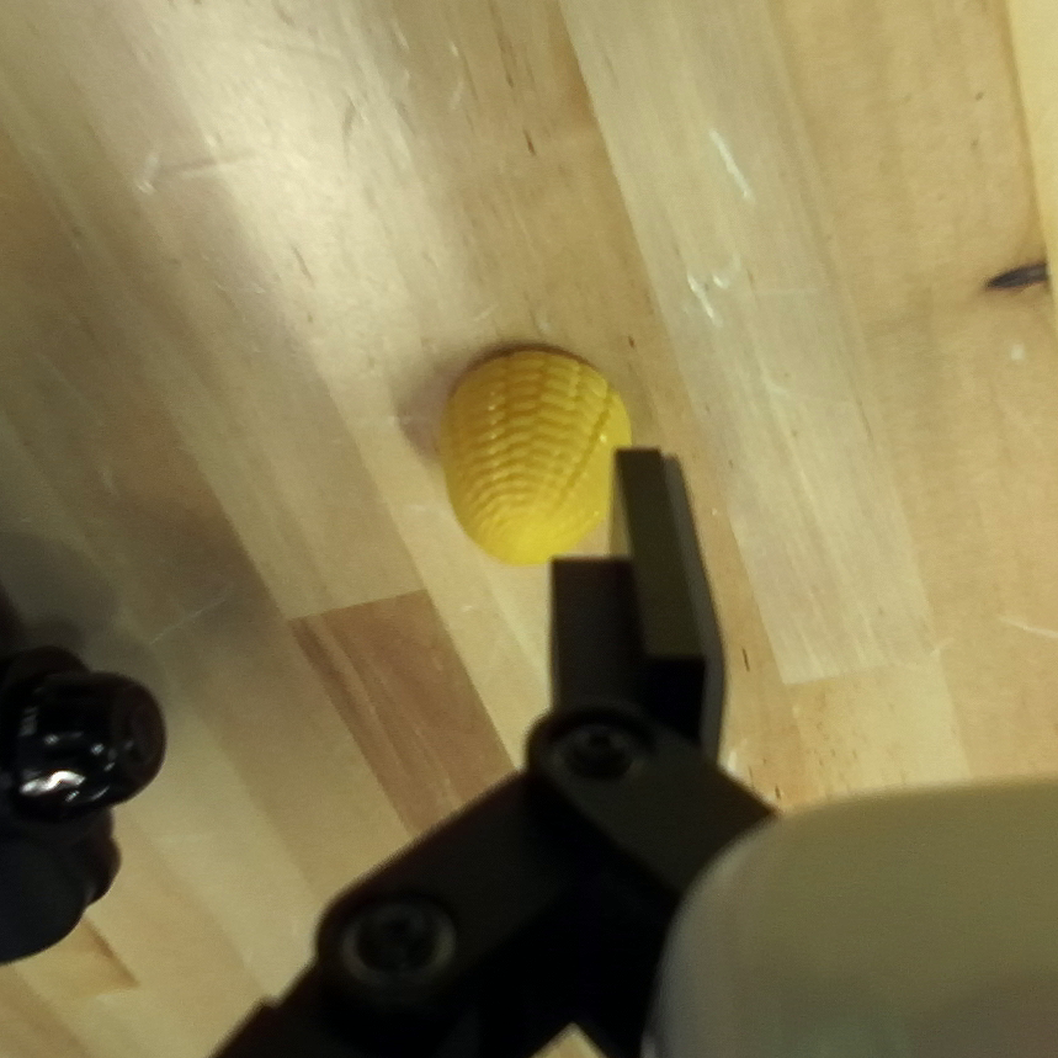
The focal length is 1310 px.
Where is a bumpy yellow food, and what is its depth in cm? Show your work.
Pixel: (527, 452)
Edges: (496, 558), (559, 350)
Size in pixels = √((559 − 496)² + (558 − 350)²) = 217 px
Actual size ≈ 4.3 cm
Depth = focal length × actual size / size in pixels = 1310 × 4.3 / 217 = 26.0 cm
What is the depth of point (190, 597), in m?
0.305
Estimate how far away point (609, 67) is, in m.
0.228
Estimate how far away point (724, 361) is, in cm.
25.8
